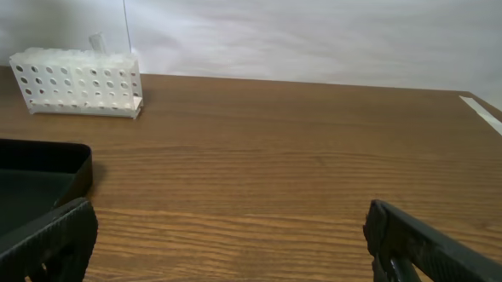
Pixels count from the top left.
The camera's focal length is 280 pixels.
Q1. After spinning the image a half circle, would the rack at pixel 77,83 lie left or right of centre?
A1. right

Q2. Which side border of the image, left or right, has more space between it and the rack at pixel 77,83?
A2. right

